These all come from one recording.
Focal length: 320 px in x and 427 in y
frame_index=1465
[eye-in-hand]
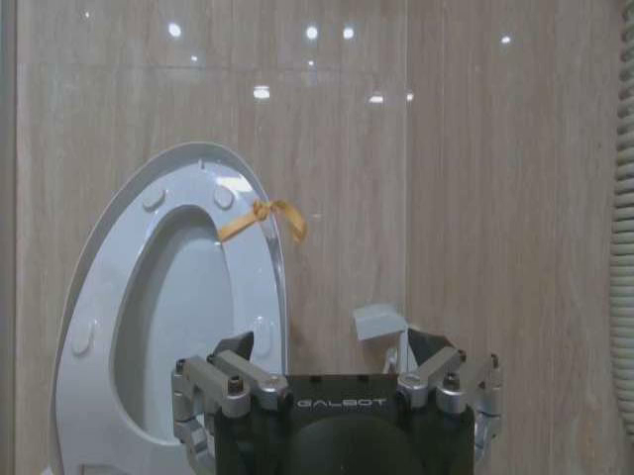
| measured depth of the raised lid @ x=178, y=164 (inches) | 25.0 |
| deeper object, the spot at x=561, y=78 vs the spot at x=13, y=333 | spot at x=13, y=333 |
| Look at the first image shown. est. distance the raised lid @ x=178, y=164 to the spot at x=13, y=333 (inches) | 26.2 |
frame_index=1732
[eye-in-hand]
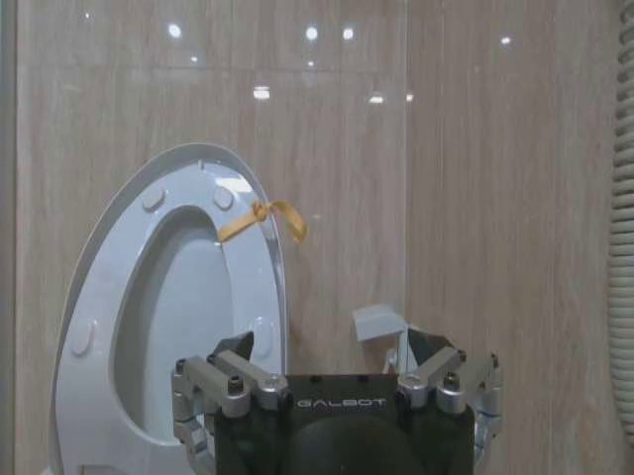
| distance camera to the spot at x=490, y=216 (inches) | 17.9 |
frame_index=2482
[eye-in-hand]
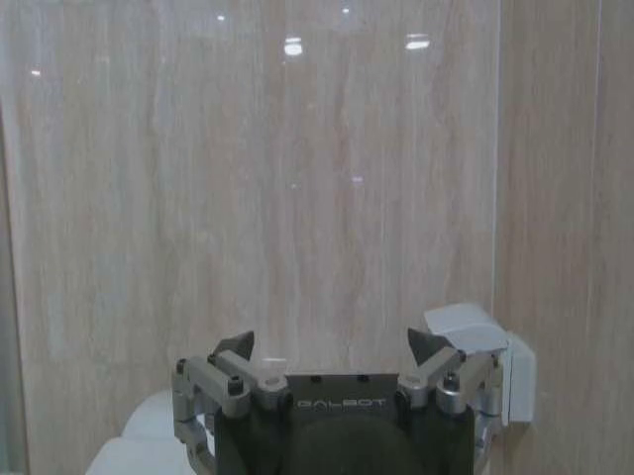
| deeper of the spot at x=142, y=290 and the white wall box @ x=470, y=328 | spot at x=142, y=290 |
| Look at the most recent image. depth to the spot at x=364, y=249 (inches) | 25.8 |
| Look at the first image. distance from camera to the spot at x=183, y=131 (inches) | 34.1 |
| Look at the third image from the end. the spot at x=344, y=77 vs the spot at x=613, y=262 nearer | spot at x=613, y=262 |
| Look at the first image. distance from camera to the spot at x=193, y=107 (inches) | 34.0 |
